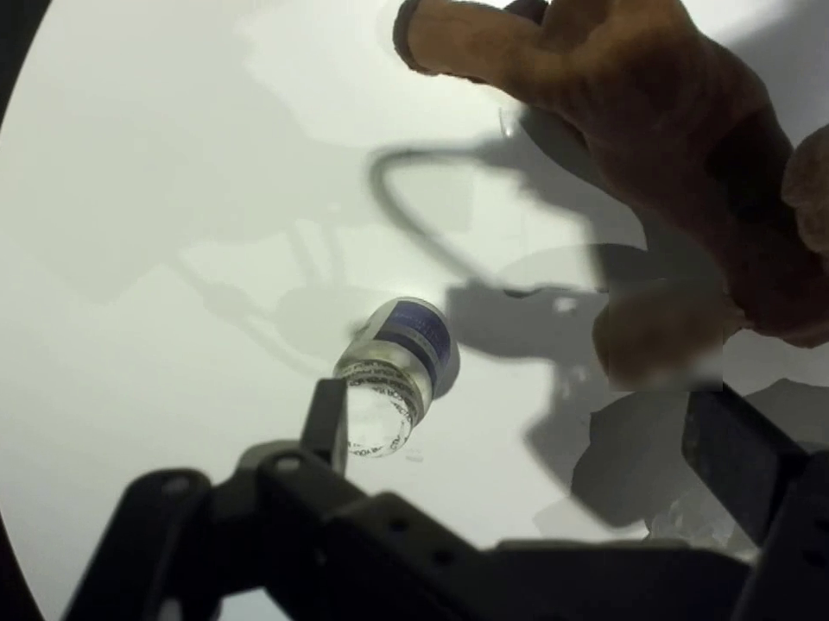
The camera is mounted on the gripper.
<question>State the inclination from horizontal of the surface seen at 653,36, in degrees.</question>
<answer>45</answer>
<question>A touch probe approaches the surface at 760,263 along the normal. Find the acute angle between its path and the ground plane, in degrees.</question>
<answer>61</answer>
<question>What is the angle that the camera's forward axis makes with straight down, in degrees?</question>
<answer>25</answer>
